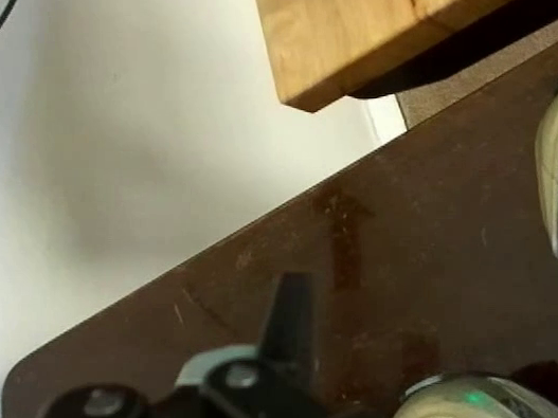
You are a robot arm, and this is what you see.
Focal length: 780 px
### I'd like the distance from the camera to the spot at (x=87, y=184). Give it in inches. Leave out the unit.
31.7

### How far into the scene is the spot at (x=248, y=313), counting from the camera, in inches? Leave out the unit.
17.1

### What's the range from the camera to the spot at (x=527, y=82), in inches? Leave out the unit.
13.0

### Distance of the spot at (x=35, y=65) from the lens, in inches? Leave out the unit.
32.3

### Estimate how far the spot at (x=309, y=248) lies from the spot at (x=527, y=82) in the physical scene. Give it in inches. Leave out the unit.
5.6

### Is it the case that the spot at (x=309, y=248) is closer to the camera than the spot at (x=151, y=186)?
yes

### At what distance from the camera does the spot at (x=313, y=262) appear, in inches? Leave out the unit.
15.9

